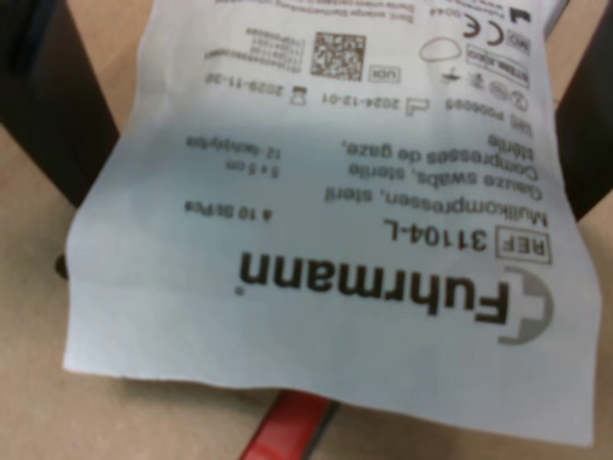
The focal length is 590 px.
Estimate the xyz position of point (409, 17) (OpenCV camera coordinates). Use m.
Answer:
(0.017, -0.035, 0.098)

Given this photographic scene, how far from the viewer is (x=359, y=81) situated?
9.4 cm

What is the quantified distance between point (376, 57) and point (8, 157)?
0.269ft

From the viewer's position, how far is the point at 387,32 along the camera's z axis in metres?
0.098

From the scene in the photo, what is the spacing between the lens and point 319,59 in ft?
0.318

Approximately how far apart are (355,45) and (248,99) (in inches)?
0.79

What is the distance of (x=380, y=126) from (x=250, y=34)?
0.028 m

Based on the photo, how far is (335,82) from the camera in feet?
0.310

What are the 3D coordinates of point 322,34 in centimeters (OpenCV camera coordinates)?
(0.2, -3.2, 9.9)

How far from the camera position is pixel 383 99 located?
9.2 cm

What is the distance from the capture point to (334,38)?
98 millimetres

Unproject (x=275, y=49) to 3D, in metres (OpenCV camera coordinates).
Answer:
(-0.006, -0.030, 0.098)

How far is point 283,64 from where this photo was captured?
0.097 m

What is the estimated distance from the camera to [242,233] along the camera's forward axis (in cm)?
8.4

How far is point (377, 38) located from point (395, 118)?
16mm

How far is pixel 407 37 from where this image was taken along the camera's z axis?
97 millimetres
